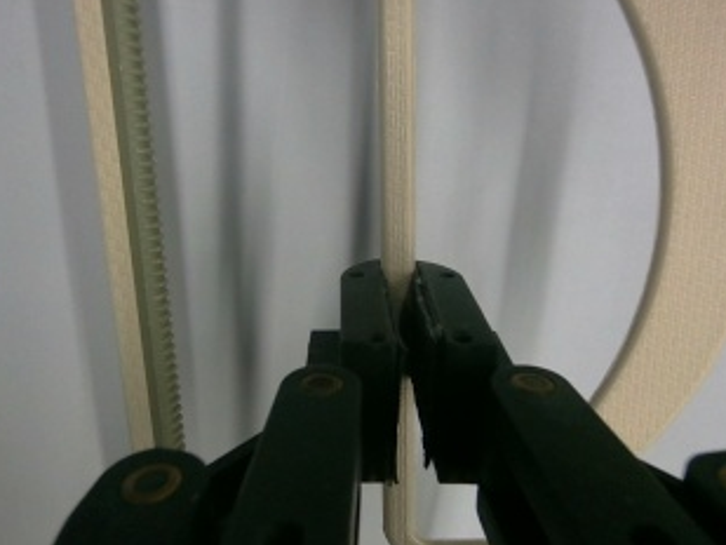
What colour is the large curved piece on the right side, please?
Beige
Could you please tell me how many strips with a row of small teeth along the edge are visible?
Just one
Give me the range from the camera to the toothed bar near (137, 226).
9.7 centimetres.
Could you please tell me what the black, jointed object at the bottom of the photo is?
It is a gripper with two fingers closed around an upright bar.
